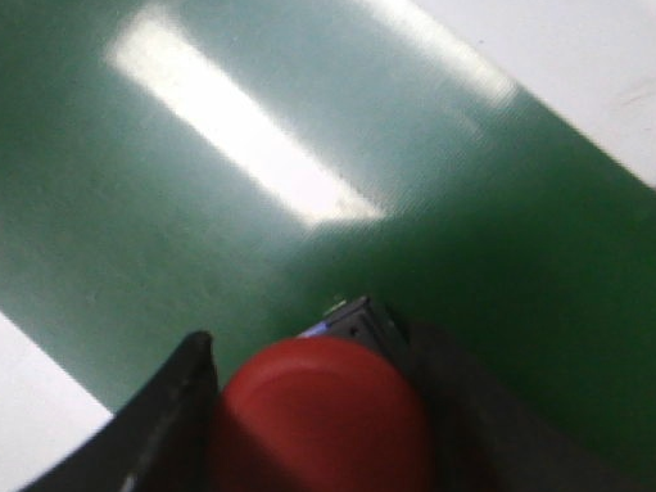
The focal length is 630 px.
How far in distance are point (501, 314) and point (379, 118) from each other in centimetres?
6.5

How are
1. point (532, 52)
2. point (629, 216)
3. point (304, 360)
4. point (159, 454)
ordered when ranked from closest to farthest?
1. point (159, 454)
2. point (304, 360)
3. point (629, 216)
4. point (532, 52)

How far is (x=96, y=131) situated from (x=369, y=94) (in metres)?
0.083

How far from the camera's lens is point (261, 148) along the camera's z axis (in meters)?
0.186

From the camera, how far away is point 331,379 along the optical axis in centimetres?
9.6

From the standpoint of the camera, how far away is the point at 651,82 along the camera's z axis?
0.807 ft

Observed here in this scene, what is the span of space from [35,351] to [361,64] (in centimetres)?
18.4

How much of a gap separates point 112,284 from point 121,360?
2.3cm

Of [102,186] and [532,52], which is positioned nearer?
[102,186]

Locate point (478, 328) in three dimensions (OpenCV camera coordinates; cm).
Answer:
(4.2, 2.3, 18.3)

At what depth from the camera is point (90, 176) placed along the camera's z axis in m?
0.190

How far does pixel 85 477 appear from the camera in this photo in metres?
0.072

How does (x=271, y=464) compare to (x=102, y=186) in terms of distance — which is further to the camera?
(x=102, y=186)

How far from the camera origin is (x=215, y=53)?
0.187 m

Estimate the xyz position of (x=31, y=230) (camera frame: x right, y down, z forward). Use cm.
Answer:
(-9.1, -0.5, 19.2)

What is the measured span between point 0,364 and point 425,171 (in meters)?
0.199

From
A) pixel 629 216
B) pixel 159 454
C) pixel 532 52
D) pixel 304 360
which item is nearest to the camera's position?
pixel 159 454

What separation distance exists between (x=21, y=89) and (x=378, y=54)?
0.361 ft

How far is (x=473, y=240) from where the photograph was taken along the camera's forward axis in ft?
0.597

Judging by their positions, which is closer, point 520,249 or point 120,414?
point 120,414

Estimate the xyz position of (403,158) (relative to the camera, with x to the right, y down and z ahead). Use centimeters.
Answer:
(2.2, -2.5, 18.3)

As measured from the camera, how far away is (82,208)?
0.625 feet

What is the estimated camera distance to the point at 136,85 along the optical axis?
0.189 m
